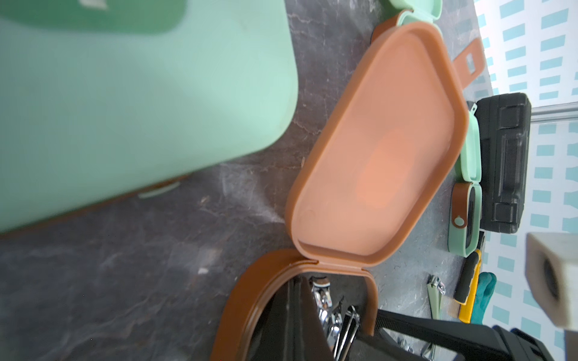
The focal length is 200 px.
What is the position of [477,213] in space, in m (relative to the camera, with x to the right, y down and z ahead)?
(0.327, 0.062, 0.353)

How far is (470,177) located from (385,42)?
32.7 cm

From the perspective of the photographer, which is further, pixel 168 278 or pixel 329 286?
pixel 329 286

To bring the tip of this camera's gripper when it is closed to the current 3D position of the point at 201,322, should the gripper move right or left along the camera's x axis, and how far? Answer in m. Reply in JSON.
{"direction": "left", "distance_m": 0.038}

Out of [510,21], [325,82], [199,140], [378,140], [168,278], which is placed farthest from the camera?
[510,21]

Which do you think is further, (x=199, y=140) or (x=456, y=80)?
(x=456, y=80)

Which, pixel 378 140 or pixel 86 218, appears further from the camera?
pixel 378 140

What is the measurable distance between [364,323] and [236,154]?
0.15m

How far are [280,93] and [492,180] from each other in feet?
1.54

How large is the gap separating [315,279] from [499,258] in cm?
71.1

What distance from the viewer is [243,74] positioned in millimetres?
63

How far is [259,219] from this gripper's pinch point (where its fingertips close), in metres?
0.03

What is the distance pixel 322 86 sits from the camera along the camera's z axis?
123 mm

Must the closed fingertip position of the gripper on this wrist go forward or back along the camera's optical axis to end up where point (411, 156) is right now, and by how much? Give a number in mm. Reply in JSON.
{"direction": "forward", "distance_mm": 26}

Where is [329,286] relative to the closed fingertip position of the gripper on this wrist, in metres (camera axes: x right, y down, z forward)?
(0.023, 0.010, 0.023)

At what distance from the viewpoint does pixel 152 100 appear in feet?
0.16

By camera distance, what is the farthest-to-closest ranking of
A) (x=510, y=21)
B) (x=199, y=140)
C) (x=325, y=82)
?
(x=510, y=21), (x=325, y=82), (x=199, y=140)

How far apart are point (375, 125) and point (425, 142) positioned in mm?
47

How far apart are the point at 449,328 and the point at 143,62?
19.8cm

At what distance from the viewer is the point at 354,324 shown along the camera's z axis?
0.441 ft

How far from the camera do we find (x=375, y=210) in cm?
12.2

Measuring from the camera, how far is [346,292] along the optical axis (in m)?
0.13

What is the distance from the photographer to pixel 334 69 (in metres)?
0.13

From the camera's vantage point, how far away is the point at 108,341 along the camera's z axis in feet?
0.22

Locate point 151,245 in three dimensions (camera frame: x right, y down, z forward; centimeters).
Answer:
(-5.1, 2.4, 7.3)

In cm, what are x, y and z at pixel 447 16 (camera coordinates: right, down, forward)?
(19.9, -19.0, 25.7)

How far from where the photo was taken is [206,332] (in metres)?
0.09
